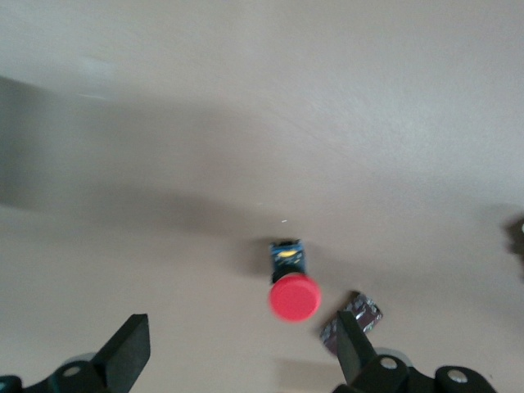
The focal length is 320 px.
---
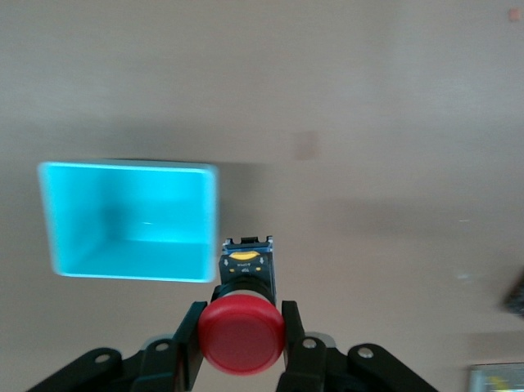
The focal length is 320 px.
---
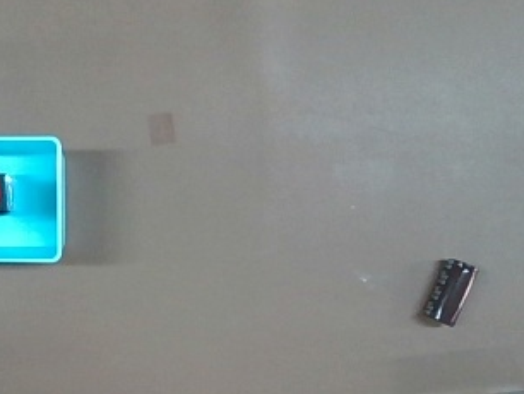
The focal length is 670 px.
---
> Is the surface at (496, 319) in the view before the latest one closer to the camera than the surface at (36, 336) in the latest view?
yes
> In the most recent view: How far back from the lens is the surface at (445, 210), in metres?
approx. 0.683m
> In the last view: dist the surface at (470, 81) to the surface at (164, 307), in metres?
approx. 0.366m
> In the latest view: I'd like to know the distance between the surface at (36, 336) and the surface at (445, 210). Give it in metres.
approx. 0.419m
